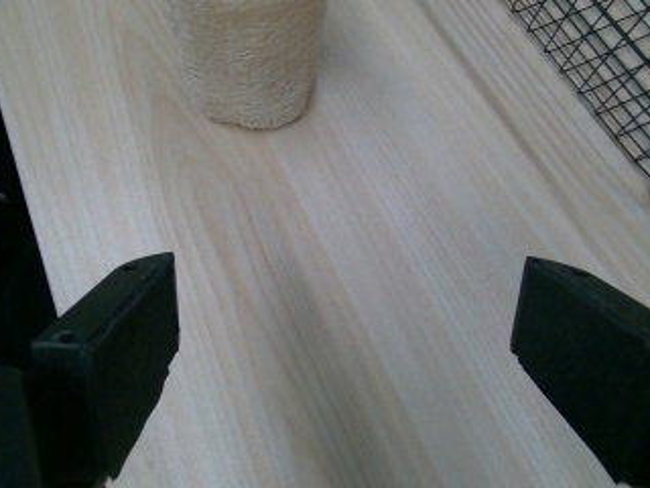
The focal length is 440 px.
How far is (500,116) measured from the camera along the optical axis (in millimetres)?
202

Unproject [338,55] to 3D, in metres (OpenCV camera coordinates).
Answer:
(0.006, -0.090, 0.211)

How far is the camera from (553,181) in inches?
7.57

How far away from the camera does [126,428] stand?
0.235ft

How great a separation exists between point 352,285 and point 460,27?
0.461 feet

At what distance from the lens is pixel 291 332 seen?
0.17m

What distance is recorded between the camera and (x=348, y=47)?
0.21 meters

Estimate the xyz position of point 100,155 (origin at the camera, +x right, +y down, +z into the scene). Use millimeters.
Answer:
(-100, -39, 191)

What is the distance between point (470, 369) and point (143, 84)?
0.621ft

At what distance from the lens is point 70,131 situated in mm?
195

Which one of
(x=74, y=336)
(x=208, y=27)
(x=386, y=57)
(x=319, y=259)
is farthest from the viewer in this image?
(x=386, y=57)

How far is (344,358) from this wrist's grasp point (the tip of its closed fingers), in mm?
65

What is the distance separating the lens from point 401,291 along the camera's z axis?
0.575 feet

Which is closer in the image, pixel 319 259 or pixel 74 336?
pixel 74 336

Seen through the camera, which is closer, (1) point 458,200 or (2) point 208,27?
(2) point 208,27

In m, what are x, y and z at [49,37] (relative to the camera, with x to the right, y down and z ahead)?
(-0.137, -0.103, 0.212)

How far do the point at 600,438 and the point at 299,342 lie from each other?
0.11 m

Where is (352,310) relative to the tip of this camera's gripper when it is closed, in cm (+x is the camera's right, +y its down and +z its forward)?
(0.8, 1.9, 6.0)

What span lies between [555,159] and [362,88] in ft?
0.30

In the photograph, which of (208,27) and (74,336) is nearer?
(74,336)

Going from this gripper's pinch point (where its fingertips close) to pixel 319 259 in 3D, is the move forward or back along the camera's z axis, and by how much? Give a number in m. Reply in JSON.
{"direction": "forward", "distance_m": 0.066}

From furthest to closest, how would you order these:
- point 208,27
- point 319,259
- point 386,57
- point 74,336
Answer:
point 386,57 > point 319,259 > point 208,27 > point 74,336

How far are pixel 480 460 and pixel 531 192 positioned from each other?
10.8 cm

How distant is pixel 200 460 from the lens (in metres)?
0.15

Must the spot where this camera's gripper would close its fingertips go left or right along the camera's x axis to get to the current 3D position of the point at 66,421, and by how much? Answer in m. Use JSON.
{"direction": "left", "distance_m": 0.041}

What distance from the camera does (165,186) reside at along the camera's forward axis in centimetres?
18.7
